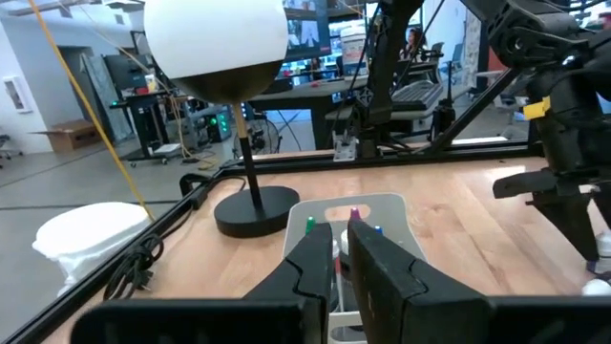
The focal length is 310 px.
> closer one? point column 180, row 143 / point column 532, row 316
Tell me briefly.
point column 532, row 316
> Estimate, in the real 3D scene, the distance from point column 550, row 235 to point column 100, row 91. Tell me briefly.
Just about 208.7 inches.
> Which is the more distant of point column 100, row 91 and point column 366, row 287? Tell me briefly.
Looks like point column 100, row 91.
